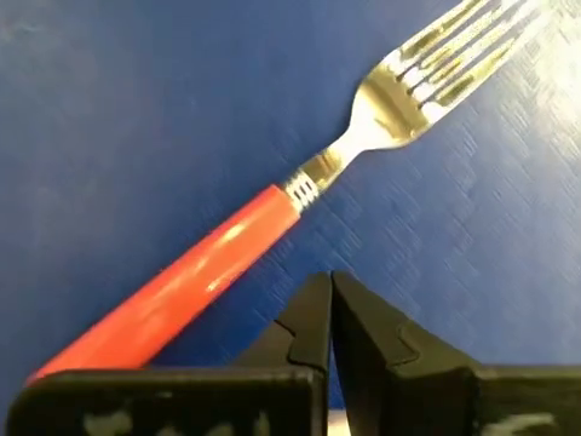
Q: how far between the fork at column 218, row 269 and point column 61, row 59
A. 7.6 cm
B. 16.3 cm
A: A
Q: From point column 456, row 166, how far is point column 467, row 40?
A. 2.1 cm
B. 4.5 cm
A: B
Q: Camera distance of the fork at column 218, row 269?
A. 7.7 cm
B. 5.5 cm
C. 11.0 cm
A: C
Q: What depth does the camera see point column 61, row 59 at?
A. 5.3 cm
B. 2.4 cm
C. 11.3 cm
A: C
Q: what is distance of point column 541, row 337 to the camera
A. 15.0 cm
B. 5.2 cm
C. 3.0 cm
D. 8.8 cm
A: A
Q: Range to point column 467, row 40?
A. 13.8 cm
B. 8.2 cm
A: A
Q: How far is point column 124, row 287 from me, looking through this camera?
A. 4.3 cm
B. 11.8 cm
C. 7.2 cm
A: B
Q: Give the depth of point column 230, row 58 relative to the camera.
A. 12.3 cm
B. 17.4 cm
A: A
